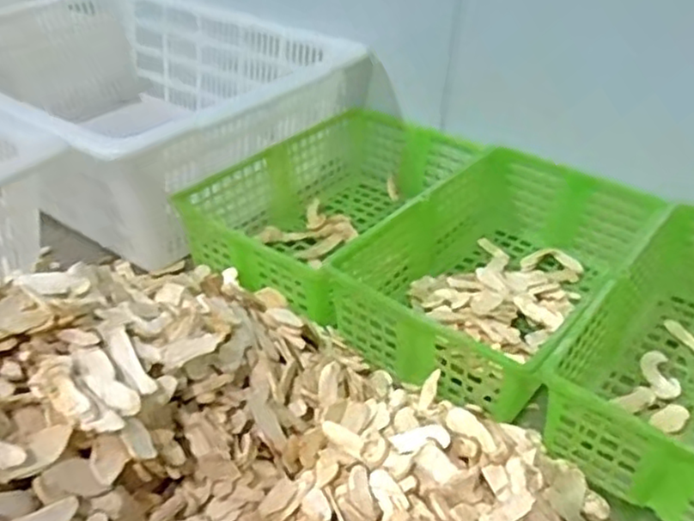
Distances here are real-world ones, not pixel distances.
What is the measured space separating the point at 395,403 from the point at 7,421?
0.323 m

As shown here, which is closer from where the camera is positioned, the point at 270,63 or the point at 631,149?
the point at 631,149

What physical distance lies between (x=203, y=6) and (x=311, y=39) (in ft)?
0.864

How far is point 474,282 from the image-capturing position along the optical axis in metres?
0.734

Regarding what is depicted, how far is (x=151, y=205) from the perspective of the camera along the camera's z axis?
2.421 feet

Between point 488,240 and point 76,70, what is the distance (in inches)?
29.46

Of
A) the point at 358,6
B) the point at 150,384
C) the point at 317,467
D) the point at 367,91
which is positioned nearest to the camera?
the point at 150,384

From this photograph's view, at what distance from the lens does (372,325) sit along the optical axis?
24.68 inches

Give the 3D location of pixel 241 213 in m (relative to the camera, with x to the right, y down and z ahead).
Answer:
(-0.127, -0.057, 0.823)

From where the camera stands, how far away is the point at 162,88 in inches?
45.77

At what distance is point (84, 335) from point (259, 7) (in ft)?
2.578

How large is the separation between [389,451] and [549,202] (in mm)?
436

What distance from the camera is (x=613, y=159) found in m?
0.874

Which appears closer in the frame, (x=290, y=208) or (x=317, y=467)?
(x=317, y=467)

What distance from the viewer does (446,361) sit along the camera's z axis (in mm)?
589

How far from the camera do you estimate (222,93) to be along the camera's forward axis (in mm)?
1088

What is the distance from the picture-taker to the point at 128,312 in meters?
0.499

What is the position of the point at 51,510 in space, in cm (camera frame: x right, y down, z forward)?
(-16.1, 13.6, 37.2)

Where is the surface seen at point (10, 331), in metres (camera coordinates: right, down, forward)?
(-0.212, 0.045, 0.430)

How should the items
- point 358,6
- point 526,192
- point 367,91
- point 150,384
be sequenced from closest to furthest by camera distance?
point 150,384
point 526,192
point 367,91
point 358,6

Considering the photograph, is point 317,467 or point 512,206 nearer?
point 317,467

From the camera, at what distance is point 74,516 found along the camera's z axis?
0.388 meters

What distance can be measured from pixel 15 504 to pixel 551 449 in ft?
1.317
